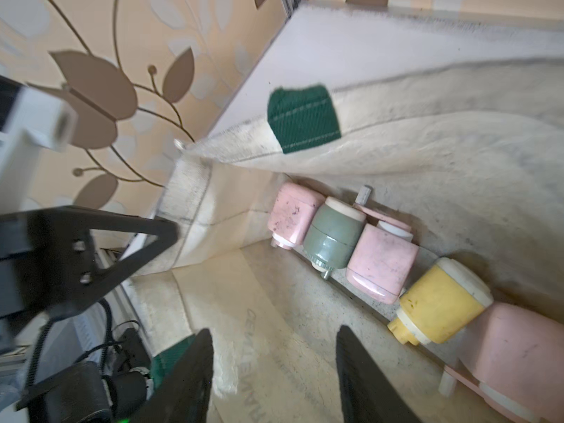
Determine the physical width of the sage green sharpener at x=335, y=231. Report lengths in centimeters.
5.3 cm
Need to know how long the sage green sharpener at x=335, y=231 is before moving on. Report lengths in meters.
0.077 m
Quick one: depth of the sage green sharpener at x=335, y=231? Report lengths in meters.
0.263 m
